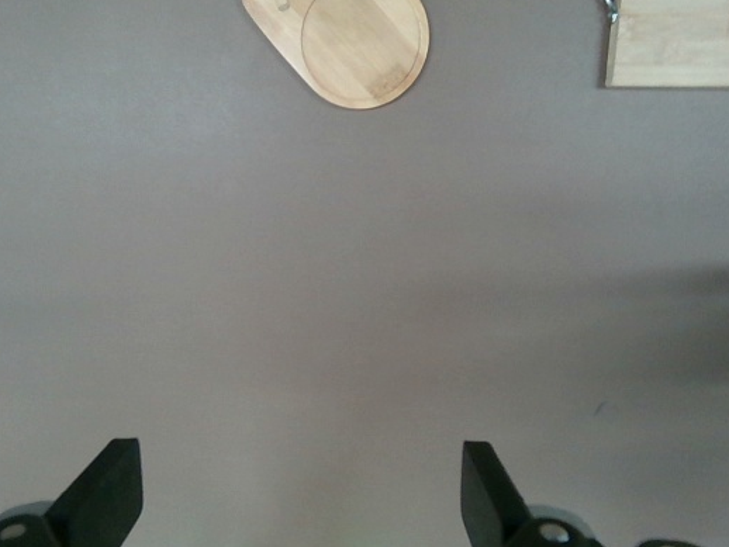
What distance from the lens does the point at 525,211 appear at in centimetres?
60.0

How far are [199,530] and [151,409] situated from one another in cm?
17.5

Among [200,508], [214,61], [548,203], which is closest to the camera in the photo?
[214,61]

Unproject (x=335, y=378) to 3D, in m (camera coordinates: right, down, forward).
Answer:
(-0.034, 0.124, 0.641)

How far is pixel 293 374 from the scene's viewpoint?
640 millimetres

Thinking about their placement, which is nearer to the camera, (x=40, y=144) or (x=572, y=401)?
(x=40, y=144)

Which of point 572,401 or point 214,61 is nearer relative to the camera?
point 214,61

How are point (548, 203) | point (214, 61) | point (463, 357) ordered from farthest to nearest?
1. point (463, 357)
2. point (548, 203)
3. point (214, 61)

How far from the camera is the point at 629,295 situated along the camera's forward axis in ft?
2.048

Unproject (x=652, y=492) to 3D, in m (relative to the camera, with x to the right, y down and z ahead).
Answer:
(0.349, 0.267, 0.682)

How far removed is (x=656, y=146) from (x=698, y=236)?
0.112 m

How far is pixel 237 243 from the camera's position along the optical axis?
0.603 meters

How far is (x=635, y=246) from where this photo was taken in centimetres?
61.1

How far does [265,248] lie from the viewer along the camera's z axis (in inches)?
23.81

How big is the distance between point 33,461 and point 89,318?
0.693ft

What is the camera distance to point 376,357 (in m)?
0.636

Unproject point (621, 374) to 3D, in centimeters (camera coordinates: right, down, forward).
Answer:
(29.6, 11.7, 64.6)

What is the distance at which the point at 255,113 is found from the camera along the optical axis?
572 mm

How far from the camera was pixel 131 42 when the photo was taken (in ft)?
1.814

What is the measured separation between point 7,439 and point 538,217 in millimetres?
689

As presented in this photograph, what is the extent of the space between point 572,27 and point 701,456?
51.8 cm

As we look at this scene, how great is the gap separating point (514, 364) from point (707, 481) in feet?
0.931

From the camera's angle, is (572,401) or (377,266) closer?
(377,266)
